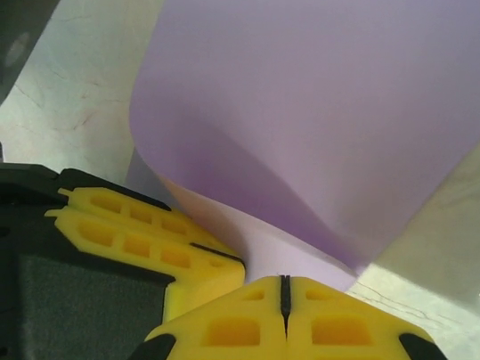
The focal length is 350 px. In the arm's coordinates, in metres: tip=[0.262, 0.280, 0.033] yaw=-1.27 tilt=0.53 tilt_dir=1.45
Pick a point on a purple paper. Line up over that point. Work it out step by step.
Purple paper: at (315, 86)
Spot straight below the gripper: (320, 256)
Gap right in the image ≈ -0.001 m
Gap up in the image ≈ 0.053 m
Image right, in the arm's axes = (cos(yaw), sin(yaw)) = (cos(-1.27), sin(-1.27)) = (0.296, -0.955)
Image up, in the arm's axes = (-sin(yaw), cos(yaw)) = (0.955, 0.296)
Move = gap right · image right + gap up · image up = -0.001 · (0.296, -0.955) + 0.053 · (0.955, 0.296) = (0.050, 0.017) m
Goal = tip + move = (0.262, 0.280) + (0.050, 0.017) = (0.312, 0.297) m
Length of the move = √(0.050² + 0.017²) = 0.053 m
Lined up before the move (within 0.02 m)? 0.053 ≥ 0.02, so no
